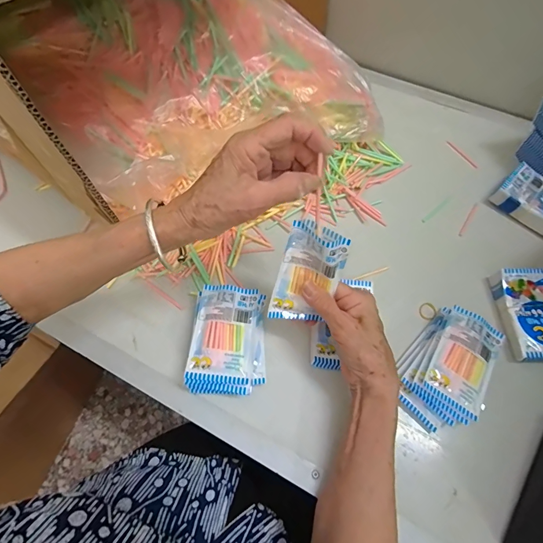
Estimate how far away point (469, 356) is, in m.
0.365
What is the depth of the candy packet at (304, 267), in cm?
33.7
